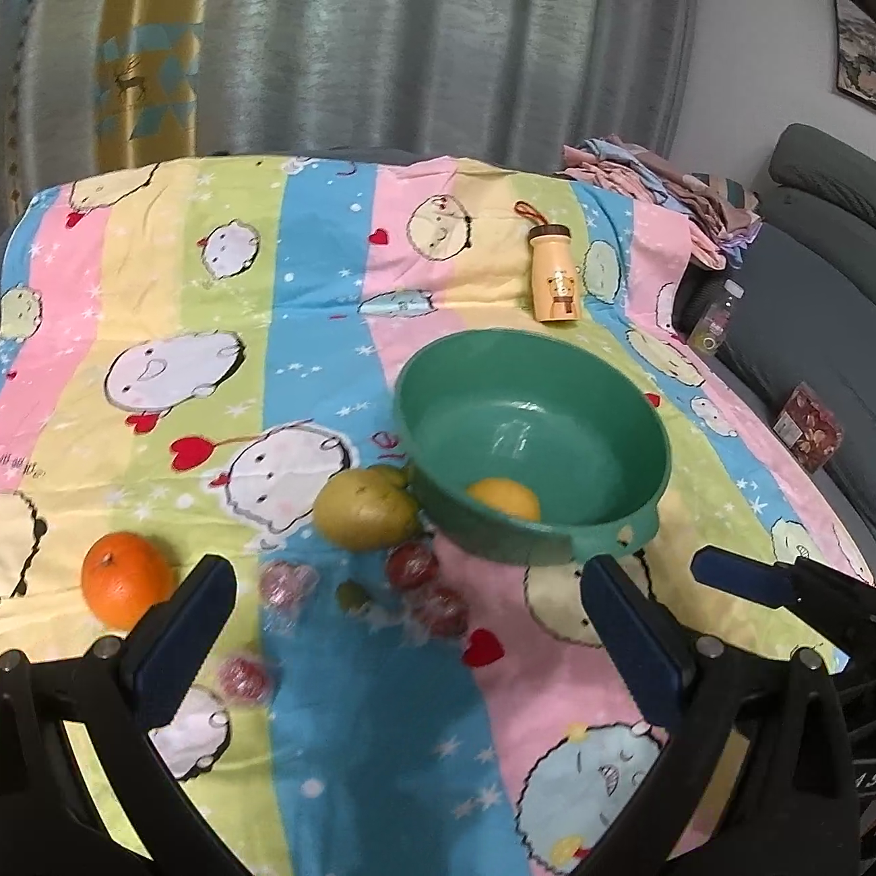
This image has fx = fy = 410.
depth to the orange: 0.19 meters.
the pear width: 0.07 meters.
the green bowl/the pear farther from lens: The green bowl.
